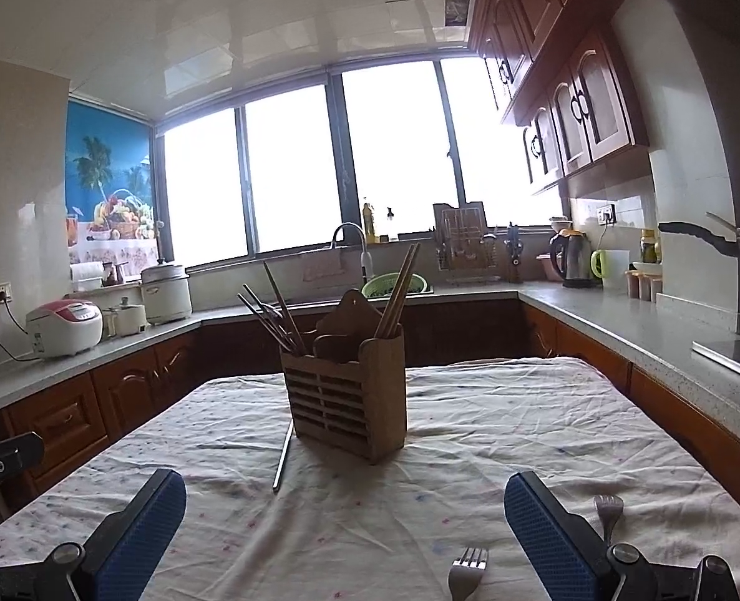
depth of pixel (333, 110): 2.2 meters.
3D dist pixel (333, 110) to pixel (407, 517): 2.4 meters.
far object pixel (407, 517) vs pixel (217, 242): Pixel (217, 242).
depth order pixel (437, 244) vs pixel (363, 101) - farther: Pixel (363, 101).
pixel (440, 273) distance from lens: 2.0 meters.
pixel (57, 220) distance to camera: 1.4 meters.
